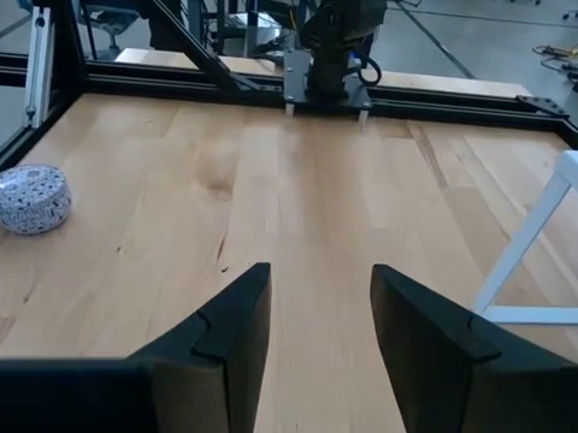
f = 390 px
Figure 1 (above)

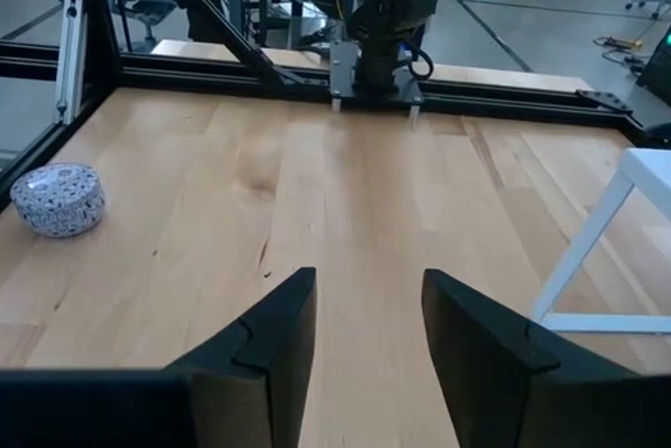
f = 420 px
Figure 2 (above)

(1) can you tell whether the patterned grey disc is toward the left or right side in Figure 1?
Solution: Left.
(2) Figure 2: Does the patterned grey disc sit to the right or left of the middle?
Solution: Left.
